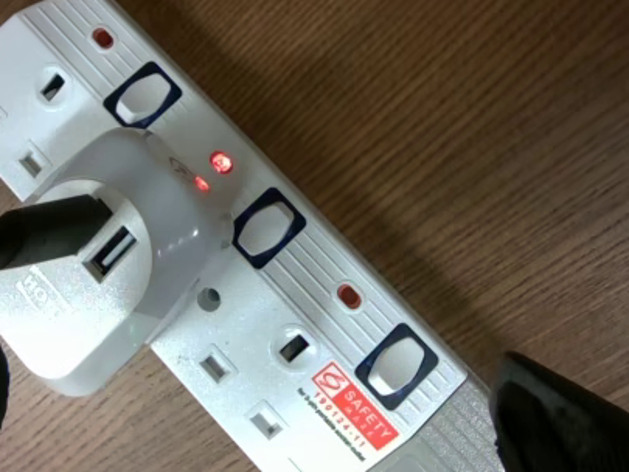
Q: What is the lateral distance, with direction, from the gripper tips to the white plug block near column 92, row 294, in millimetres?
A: Left by 38 millimetres
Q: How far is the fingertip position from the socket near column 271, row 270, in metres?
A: Approx. 0.053 metres
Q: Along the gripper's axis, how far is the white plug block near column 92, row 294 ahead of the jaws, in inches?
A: Approx. 1.1 inches
